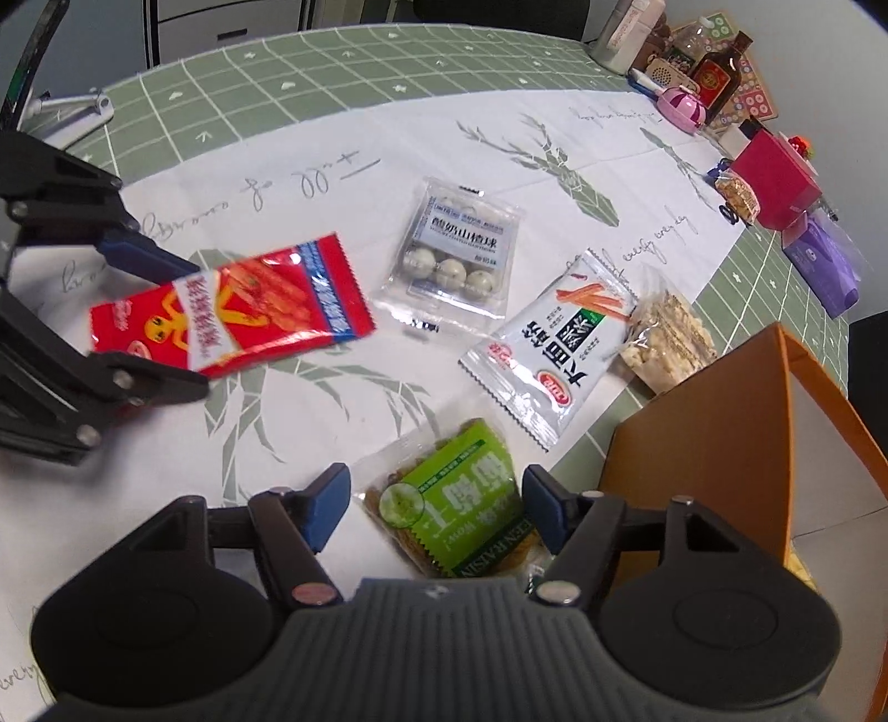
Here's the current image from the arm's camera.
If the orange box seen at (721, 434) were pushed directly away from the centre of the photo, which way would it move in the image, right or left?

right

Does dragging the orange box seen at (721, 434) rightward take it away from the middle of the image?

yes

